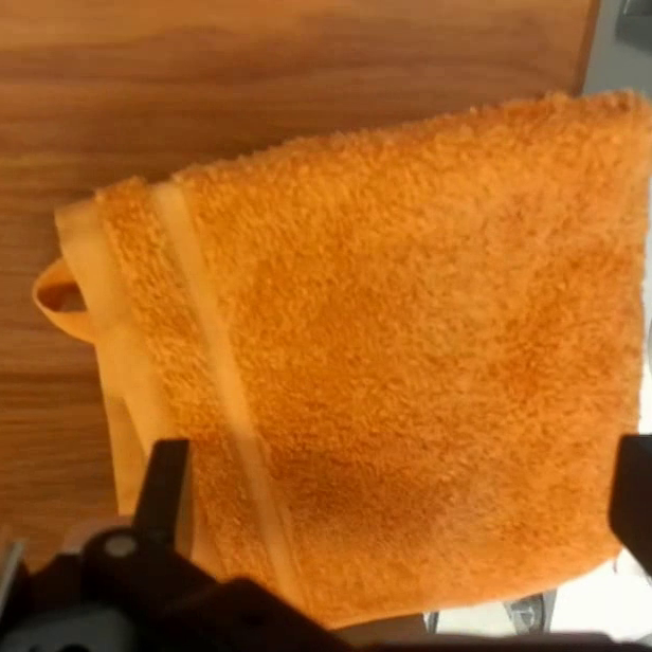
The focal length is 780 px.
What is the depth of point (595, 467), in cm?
28.6
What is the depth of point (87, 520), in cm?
31.2
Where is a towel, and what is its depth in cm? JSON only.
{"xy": [393, 338], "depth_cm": 25.2}
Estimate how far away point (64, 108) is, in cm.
24.9
